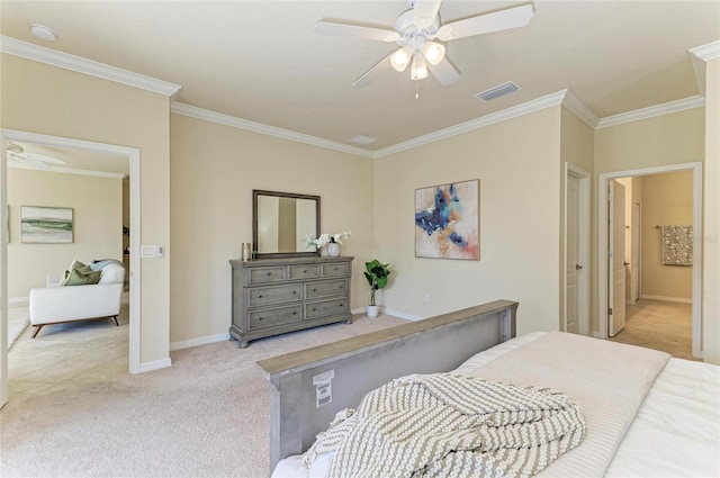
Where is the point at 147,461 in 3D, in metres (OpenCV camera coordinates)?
(-1.17, 1.23, 1.75)

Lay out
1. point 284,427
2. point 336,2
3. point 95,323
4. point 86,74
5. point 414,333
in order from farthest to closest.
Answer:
point 95,323, point 86,74, point 336,2, point 414,333, point 284,427

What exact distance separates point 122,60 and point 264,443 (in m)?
3.10

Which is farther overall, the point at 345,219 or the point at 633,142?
the point at 345,219

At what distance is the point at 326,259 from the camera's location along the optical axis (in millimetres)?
4230

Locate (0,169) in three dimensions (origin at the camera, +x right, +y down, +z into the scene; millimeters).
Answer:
(-2584, -502, 2287)

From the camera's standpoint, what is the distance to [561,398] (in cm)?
111

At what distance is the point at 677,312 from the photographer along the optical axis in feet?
17.3

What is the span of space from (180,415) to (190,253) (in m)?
1.89

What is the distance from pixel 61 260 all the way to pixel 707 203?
9055 mm

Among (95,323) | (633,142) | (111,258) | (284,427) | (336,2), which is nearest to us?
(284,427)

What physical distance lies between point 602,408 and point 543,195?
2691 millimetres

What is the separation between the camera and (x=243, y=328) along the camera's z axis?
3559 millimetres

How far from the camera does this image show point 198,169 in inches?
143

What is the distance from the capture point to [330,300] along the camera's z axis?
4.29 meters

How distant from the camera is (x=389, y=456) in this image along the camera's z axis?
0.78m

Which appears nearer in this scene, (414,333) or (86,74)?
(414,333)

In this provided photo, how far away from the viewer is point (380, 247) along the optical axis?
17.3 feet

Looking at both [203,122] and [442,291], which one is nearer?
[203,122]

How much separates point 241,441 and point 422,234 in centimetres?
336

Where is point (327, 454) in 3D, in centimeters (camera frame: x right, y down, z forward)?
(-9, 63, 93)

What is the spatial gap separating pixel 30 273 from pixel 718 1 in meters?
9.24

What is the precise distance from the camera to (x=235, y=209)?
3916 mm
